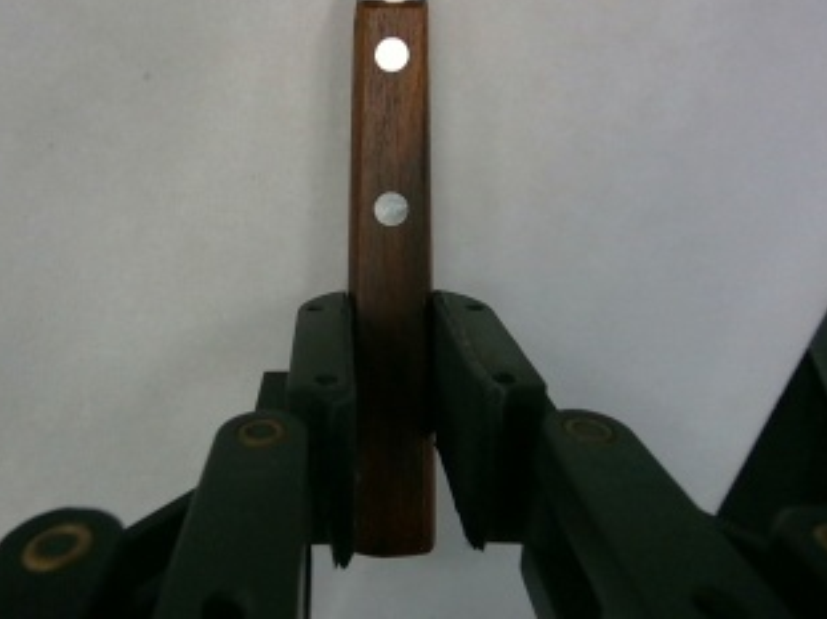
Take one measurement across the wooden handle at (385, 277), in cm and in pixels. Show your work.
Real size ≈ 1.2 cm
Endpoints: (349, 278), (429, 277)
Size in pixels = sqrt((429 - 349)^2 + (278 - 277)^2) = 80 px
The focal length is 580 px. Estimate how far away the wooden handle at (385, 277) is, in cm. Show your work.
Distance = focal length * real size / size in pixels = 580 * 1.2 / 80 = 8.7 cm
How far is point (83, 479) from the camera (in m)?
0.110
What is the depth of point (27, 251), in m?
0.108
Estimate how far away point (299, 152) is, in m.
0.111
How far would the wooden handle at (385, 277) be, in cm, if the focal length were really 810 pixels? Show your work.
Distance = focal length * real size / size in pixels = 810 * 1.2 / 80 = 12.2 cm
